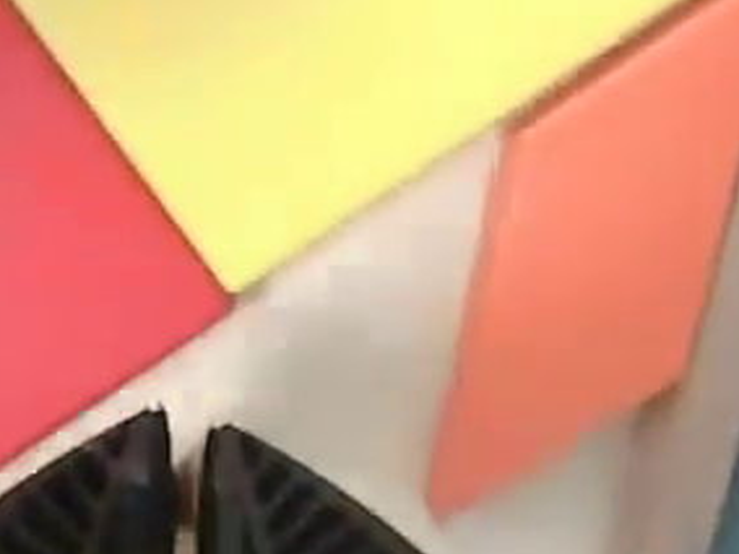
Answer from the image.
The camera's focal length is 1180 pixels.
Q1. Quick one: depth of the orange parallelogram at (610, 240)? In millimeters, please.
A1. Estimated at 138 millimeters.

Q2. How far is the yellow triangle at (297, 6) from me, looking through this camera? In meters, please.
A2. Maybe 0.125 meters.

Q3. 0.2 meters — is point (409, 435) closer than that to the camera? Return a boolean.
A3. True

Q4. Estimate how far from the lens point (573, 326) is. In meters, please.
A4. I'd estimate 0.140 meters.

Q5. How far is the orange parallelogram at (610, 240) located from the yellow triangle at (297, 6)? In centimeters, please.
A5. approx 4.4 centimeters

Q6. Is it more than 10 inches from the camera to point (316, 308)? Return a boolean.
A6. False

